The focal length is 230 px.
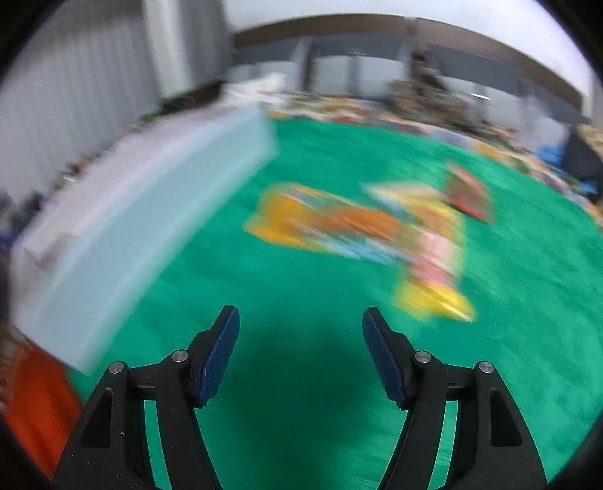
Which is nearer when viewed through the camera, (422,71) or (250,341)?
(250,341)

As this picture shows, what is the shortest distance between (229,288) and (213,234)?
0.088 metres

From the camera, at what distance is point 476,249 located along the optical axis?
0.210 metres

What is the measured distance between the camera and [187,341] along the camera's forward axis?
177 millimetres

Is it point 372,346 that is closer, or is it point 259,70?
point 372,346

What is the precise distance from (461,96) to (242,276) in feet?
4.126

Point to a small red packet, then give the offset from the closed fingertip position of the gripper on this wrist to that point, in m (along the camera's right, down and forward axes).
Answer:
[469, 194], offset (0.251, -0.118, 0.138)

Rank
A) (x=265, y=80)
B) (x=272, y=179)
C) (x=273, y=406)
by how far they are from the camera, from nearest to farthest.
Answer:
(x=273, y=406) → (x=272, y=179) → (x=265, y=80)

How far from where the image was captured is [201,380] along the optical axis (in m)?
0.065

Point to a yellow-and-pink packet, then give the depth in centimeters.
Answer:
(433, 271), 19.7 centimeters

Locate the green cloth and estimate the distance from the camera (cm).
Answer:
[309,377], 15.2 cm

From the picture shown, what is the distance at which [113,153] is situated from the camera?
0.358 metres

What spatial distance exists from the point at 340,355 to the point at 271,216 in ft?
0.592

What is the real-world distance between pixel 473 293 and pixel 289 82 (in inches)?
55.73

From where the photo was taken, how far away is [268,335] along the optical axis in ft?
0.585

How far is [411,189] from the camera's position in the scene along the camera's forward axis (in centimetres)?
28.5

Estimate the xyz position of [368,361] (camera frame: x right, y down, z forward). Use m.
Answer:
(0.053, 0.084, 0.154)

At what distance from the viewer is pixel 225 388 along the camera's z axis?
0.488 ft

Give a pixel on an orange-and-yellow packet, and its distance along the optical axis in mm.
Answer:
(320, 222), 258 mm

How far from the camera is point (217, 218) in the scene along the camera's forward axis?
291mm

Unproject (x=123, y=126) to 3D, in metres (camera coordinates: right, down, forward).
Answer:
(-1.722, -1.215, 1.556)
